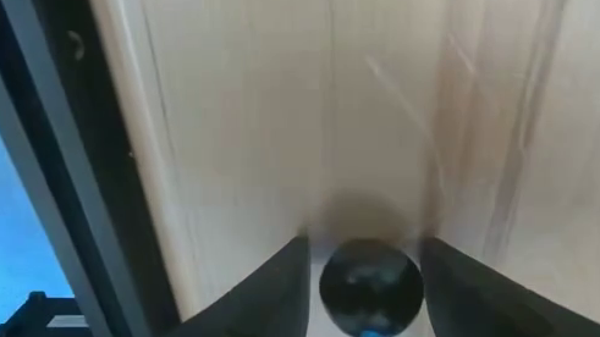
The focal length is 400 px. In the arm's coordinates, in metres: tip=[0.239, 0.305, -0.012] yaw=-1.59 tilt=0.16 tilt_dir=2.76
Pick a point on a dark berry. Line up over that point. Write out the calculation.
Dark berry: at (370, 291)
Spot straight below the gripper: (382, 257)
Offset right in the image ≈ -0.003 m
Offset up in the image ≈ 0.005 m, after correcting for the viewing angle (in raw pixels, the point is below the landing spot)
Image right, in the arm's axes = (cos(yaw), sin(yaw)) = (cos(-1.59), sin(-1.59)) = (-0.019, -1.000)
Image up, in the arm's axes = (-sin(yaw), cos(yaw)) = (1.000, -0.019)
Move = offset right × image right + offset up × image up = -0.003 × (-0.019, -1.000) + 0.005 × (1.000, -0.019) = (0.005, 0.003) m
New position = tip + move = (0.239, 0.305) + (0.005, 0.003) = (0.244, 0.308) m
Length of the move = √(0.005² + 0.003²) = 0.006 m
Already lined up (within 0.02 m)? 0.006 < 0.02, so yes
